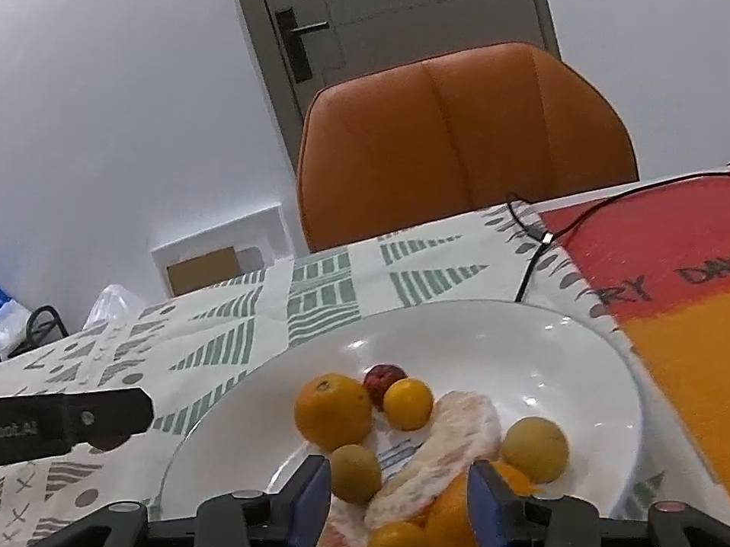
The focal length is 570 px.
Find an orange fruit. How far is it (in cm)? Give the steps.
Location: (331, 407)
Edges: (295, 423), (369, 399)
Size in the image = √((369 - 295)² + (423 - 399)²) = 78 px
Real size ≈ 3.8 cm
Depth = focal length · real size / size in the image = 570 · 3.8 / 78 = 27.8 cm
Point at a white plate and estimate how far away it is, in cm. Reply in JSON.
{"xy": [530, 358], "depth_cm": 26.5}
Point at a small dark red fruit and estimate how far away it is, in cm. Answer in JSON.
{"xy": [382, 375], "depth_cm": 29.1}
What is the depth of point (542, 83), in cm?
74.9
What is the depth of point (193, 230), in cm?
172.7
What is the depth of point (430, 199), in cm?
78.2
